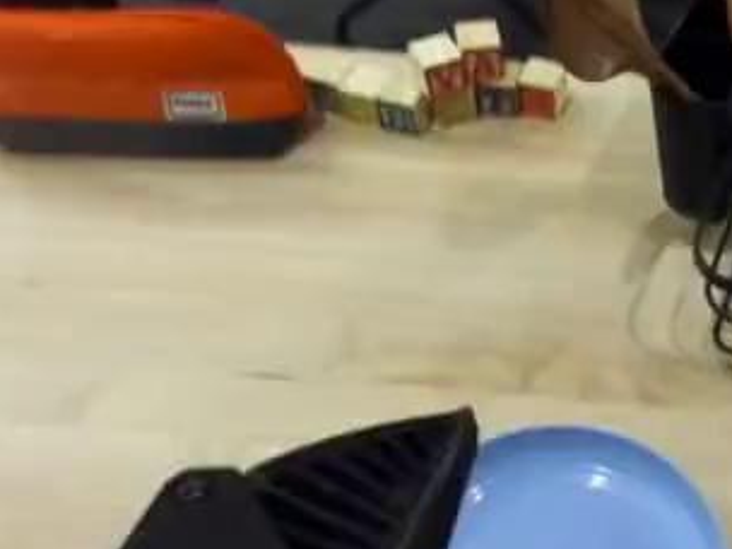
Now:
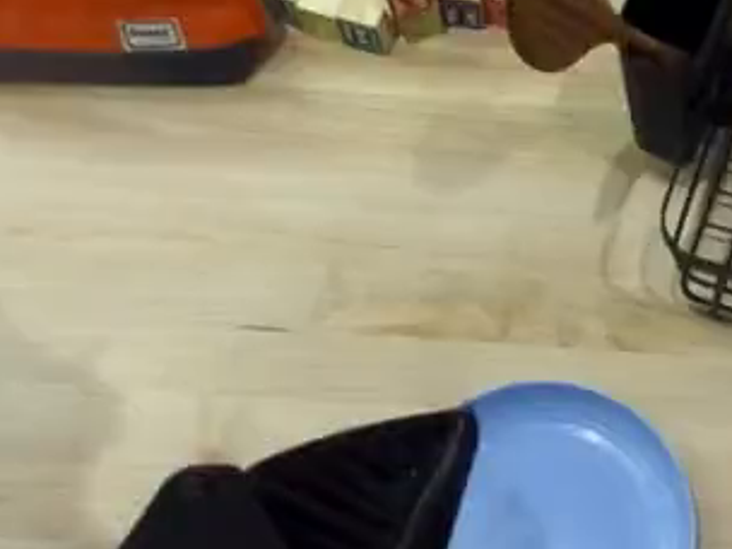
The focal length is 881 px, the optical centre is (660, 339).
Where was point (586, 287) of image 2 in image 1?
[612, 343]
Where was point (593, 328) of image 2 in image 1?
[620, 383]
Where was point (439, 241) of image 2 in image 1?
[461, 298]
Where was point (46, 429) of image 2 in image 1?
[25, 473]
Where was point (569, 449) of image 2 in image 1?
[592, 497]
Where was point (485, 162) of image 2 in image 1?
[512, 228]
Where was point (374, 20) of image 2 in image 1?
[411, 100]
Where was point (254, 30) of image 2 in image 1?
[294, 106]
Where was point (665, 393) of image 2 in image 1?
[697, 448]
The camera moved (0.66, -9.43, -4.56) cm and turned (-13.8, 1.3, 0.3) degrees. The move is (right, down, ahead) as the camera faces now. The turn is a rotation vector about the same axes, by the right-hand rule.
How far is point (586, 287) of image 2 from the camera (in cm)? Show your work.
Match in image 1: (612, 343)
Lens distortion: small
Corrected for the turn = (612, 343) rotated by (13.8, -1.3, -0.3) degrees = (590, 127)
Disparity in y = 127 - 287 = -160 px
Pixels from centre = 127 - 339 = -212 px
Depth = (focal length * move down - pixels from centre * move ahead) / disparity = (881 * (-9.43) - (-212) * (-4.56)) / (-160) = (-8307.83 - 966.72) / (-160) = -9274.55 / (-160) = 58.0 cm
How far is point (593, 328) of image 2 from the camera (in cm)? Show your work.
Match in image 1: (620, 383)
Lens distortion: small
Corrected for the turn = (620, 383) rotated by (13.8, -1.3, -0.3) degrees = (599, 169)
Disparity in y = 169 - 328 = -159 px
Pixels from centre = 169 - 339 = -170 px
Depth = (focal length * move down - pixels from centre * move ahead) / disparity = (881 * (-9.43) - (-170) * (-4.56)) / (-159) = (-8307.83 - 775.2) / (-159) = -9083.03 / (-159) = 57.1 cm
